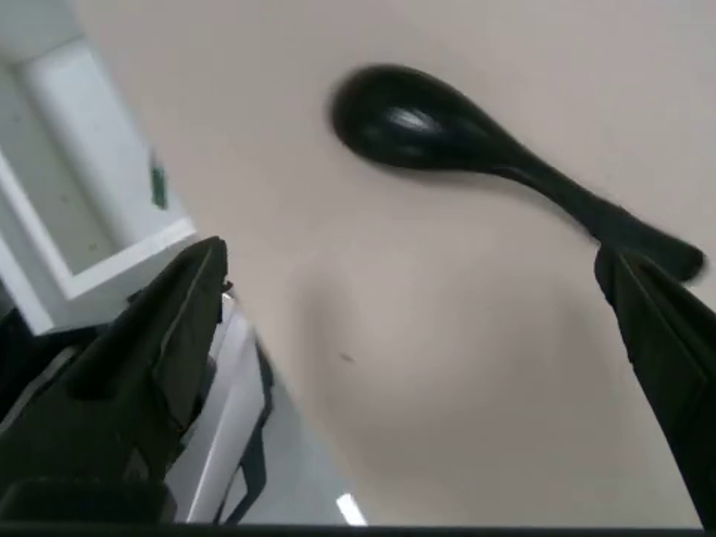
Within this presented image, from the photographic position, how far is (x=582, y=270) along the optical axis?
24.5 centimetres

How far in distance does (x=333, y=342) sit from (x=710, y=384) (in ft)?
0.52

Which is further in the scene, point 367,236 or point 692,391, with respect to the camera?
point 367,236

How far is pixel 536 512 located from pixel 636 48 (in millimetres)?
247

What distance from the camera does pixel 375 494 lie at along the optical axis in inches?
8.76

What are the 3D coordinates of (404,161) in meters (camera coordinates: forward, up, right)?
(0.215, 0.047, 0.021)

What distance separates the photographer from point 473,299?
234 mm

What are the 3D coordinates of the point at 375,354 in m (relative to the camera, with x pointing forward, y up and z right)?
(0.225, -0.039, 0.008)

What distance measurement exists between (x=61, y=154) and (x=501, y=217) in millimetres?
563

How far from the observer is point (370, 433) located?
223 millimetres

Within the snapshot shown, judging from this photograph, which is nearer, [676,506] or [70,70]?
[676,506]

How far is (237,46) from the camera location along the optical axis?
220 mm

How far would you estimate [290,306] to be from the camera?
0.718 feet

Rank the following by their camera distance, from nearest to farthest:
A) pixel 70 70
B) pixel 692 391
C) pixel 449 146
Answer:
1. pixel 692 391
2. pixel 449 146
3. pixel 70 70

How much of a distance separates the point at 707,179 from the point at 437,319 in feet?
0.57

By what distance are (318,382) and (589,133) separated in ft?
0.61

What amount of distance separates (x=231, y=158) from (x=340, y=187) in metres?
0.05

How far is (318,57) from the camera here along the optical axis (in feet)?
0.74

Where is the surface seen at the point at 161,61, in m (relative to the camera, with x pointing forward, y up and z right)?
(0.213, 0.089, -0.084)

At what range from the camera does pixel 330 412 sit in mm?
220

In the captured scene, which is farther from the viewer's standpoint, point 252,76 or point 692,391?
point 252,76

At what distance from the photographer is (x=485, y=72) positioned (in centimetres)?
23.9

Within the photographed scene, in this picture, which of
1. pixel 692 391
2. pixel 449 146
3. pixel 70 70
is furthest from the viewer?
pixel 70 70
